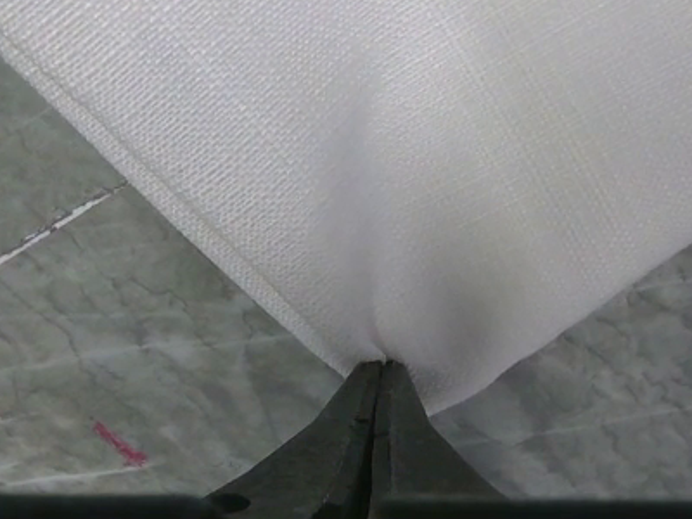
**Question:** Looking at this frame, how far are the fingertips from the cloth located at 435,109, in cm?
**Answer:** around 6.0 cm

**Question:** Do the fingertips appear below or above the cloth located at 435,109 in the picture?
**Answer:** below

